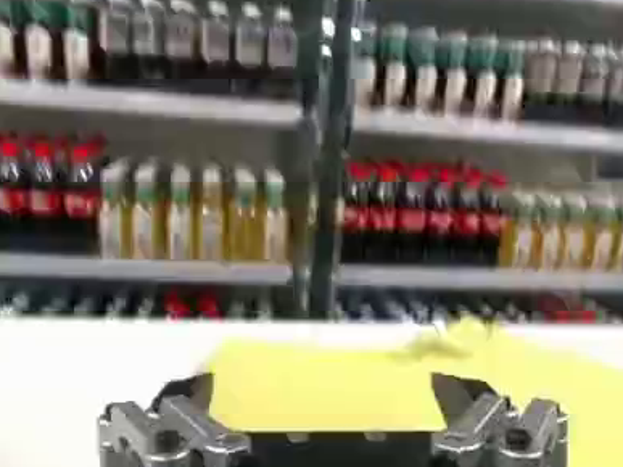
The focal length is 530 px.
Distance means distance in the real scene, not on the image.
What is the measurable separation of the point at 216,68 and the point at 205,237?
372mm

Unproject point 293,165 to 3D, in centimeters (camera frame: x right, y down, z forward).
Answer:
(-4.2, -15.8, 124.7)

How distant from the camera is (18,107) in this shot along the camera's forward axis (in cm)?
134.7

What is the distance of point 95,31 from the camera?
111.2 cm

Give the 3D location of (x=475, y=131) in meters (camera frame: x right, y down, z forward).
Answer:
(0.381, -0.237, 1.257)

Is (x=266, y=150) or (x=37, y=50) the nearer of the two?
(x=37, y=50)

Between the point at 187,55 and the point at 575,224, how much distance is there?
1.02 meters

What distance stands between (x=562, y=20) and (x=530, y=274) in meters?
0.72

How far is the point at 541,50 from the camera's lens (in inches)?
51.14

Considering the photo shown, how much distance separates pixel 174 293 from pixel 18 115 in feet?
2.04

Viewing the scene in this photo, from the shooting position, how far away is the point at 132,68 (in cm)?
114.2

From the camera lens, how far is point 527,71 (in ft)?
4.26

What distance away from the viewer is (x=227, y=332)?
67.0cm

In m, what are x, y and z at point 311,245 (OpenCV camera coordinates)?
(-0.001, 0.026, 1.129)

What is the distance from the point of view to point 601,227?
1.37 metres

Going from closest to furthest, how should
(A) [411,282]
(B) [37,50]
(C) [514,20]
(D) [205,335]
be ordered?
(D) [205,335] < (B) [37,50] < (A) [411,282] < (C) [514,20]

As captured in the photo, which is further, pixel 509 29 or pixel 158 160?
pixel 509 29

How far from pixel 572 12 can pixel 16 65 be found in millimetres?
1340

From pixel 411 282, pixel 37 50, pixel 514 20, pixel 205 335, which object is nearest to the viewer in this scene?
pixel 205 335

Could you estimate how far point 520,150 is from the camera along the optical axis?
5.373ft

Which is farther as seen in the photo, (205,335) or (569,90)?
(569,90)

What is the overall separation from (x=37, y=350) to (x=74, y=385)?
0.10 m

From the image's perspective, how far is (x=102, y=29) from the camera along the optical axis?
1103 mm
